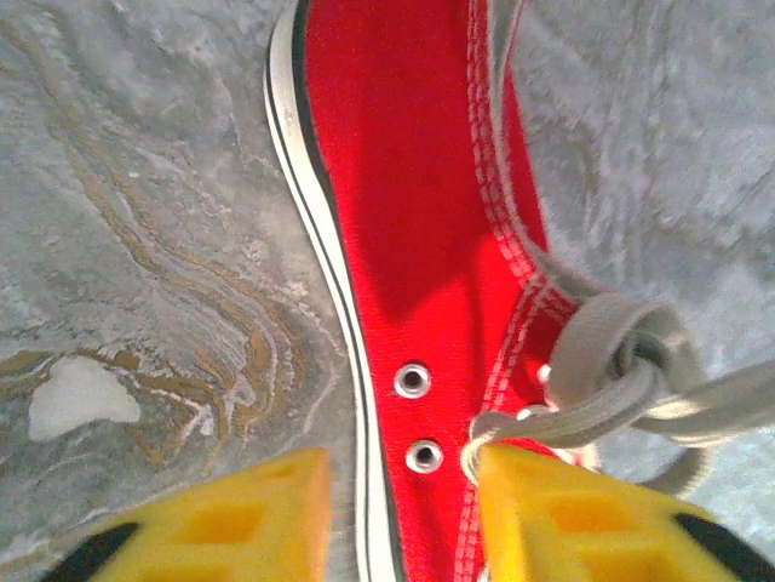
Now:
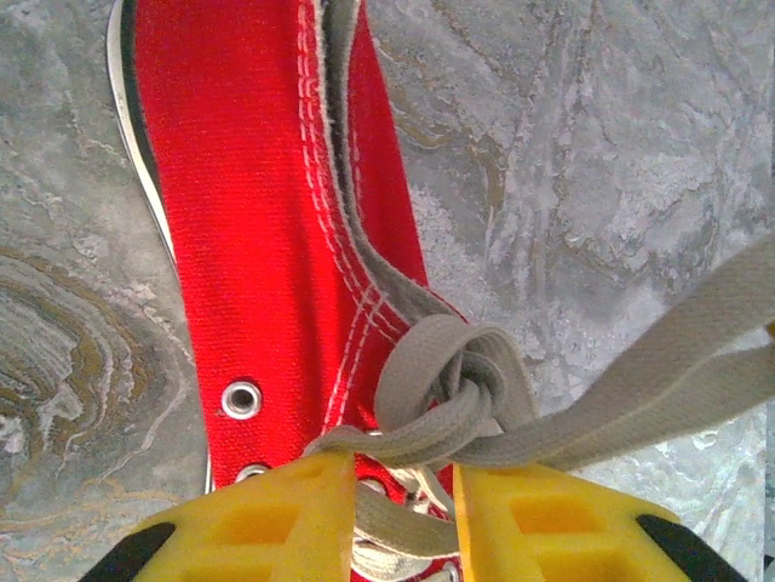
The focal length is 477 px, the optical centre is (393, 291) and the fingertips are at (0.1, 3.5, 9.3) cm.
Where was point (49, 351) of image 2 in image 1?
[228, 345]
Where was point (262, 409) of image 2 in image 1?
[430, 388]
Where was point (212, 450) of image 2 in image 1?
[384, 428]
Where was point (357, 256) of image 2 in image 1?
[522, 244]
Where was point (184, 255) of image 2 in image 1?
[357, 252]
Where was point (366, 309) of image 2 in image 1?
[532, 293]
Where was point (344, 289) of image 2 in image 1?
[509, 275]
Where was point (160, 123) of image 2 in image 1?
[334, 135]
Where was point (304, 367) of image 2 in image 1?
[469, 349]
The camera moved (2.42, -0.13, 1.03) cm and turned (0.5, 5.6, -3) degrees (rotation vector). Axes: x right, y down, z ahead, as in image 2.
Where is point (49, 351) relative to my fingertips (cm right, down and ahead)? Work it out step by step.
In image 1: (228, 345)
Lens distortion: small
With the camera's turn undone = (228, 345) rotated by (-0.5, -5.6, 3) degrees = (171, 341)
Disparity in x = 171 - 49 = 122 px
Pixels from centre = 171 - 393 = -222 px
Depth = (focal length * move right - pixels from centre * move ahead) / disparity = (477 * 2.42 - (-222) * 1.03) / 122 = (1154.34 - (-228.66)) / 122 = 1383 / 122 = 11.3 cm
Right of the camera ~ -8.3 cm
Down from the camera ~ 1.4 cm
From the fingertips = (right, down, depth) - fingertips = (-8.3, 1.4, 11.3) - (0.1, 3.5, 9.3) = (-8.4, -2.1, 2.0) cm
Is that point where the fingertips would close? no
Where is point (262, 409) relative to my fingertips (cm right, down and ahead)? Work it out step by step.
In image 1: (430, 388)
Lens distortion: small
With the camera's turn undone = (430, 388) rotated by (-0.5, -5.6, 3) degrees = (378, 393)
Disparity in x = 378 - 262 = 116 px
Pixels from centre = 378 - 393 = -15 px
Depth = (focal length * move right - pixels from centre * move ahead) / disparity = (477 * 2.42 - (-15) * 1.03) / 116 = (1154.34 - (-15.45)) / 116 = 1169.79 / 116 = 10.1 cm
Right of the camera = (x - centre x) * depth / focal length = (262 - 393) * 10.1 / 477 = -2.8 cm
Down from the camera = (y - centre y) * depth / focal length = (409 - 291) * 10.1 / 477 = 2.5 cm
From the fingertips = (right, down, depth) - fingertips = (-2.8, 2.5, 10.1) - (0.1, 3.5, 9.3) = (-2.9, -1.0, 0.8) cm
Is that point where the fingertips would close? maybe
